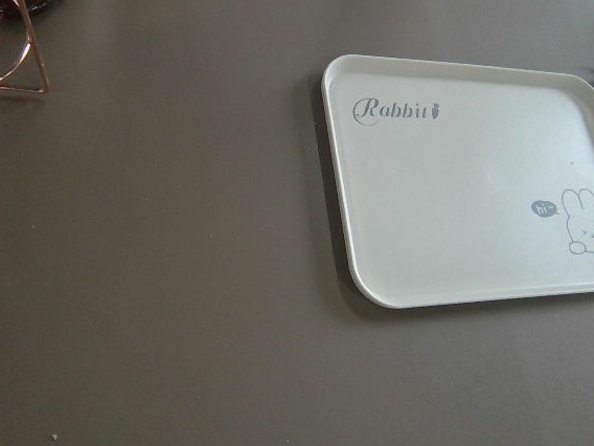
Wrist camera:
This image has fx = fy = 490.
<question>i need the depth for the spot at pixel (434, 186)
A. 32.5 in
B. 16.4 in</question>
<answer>B. 16.4 in</answer>
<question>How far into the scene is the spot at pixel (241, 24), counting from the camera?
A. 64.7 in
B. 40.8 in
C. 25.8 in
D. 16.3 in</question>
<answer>D. 16.3 in</answer>
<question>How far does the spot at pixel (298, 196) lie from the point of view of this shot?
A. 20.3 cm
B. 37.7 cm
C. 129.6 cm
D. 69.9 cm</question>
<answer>B. 37.7 cm</answer>
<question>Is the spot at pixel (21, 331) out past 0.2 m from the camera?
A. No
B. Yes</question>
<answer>B. Yes</answer>
